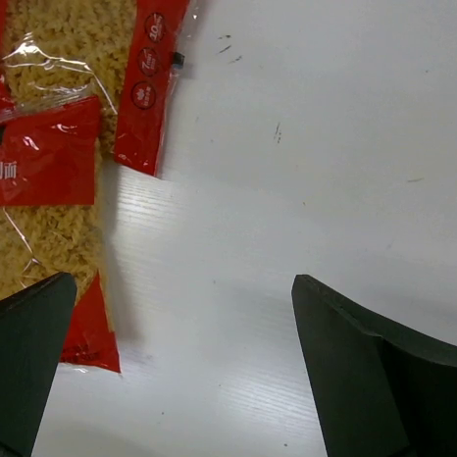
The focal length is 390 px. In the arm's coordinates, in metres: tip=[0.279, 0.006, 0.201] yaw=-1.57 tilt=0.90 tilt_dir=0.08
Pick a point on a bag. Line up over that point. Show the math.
Bag: at (13, 186)
Spot straight below the gripper: (212, 260)
Offset right in the image ≈ -0.151 m
Offset up in the image ≈ 0.057 m
Image right, in the arm's axes = (cos(yaw), sin(yaw)) = (cos(-1.57), sin(-1.57)) = (0.001, -1.000)
Image up, in the arm's axes = (-sin(yaw), cos(yaw)) = (1.000, 0.001)
Move = offset right * image right + offset up * image up = -0.151 * (0.001, -1.000) + 0.057 * (1.000, 0.001) = (0.057, 0.151) m
Goal = tip + move = (0.279, 0.006) + (0.057, 0.151) = (0.336, 0.157) m
Length of the move = sqrt(0.057^2 + 0.151^2) = 0.161 m
Lined up before moving (within 0.02 m)? 0.161 >= 0.02, so no
